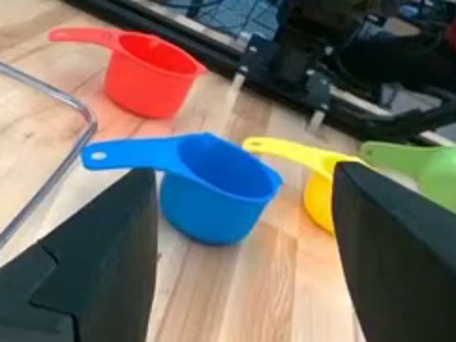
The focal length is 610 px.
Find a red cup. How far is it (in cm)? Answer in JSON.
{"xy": [154, 70], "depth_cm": 54.2}
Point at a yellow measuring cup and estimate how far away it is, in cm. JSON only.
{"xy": [318, 160], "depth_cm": 51.0}
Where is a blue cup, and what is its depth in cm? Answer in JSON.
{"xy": [192, 164], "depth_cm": 45.1}
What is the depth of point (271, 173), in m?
0.45
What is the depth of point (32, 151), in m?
0.44
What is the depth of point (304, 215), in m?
0.52
